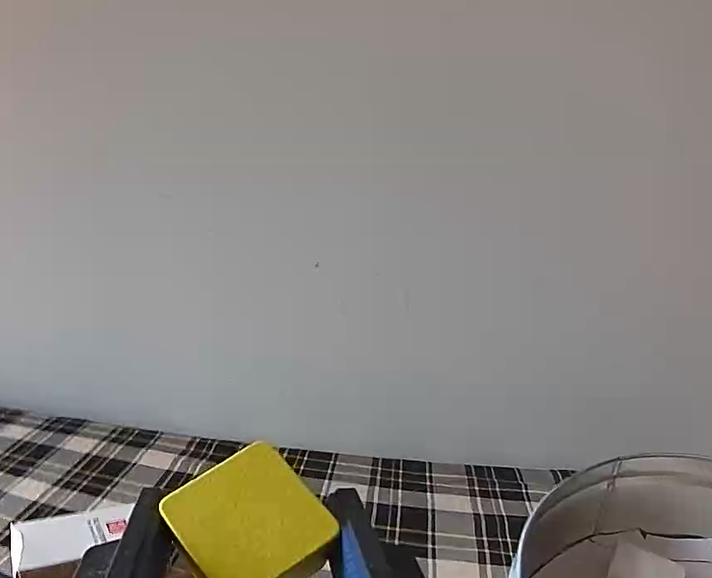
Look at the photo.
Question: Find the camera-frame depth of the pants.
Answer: Not in frame.

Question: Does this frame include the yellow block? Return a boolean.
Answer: True

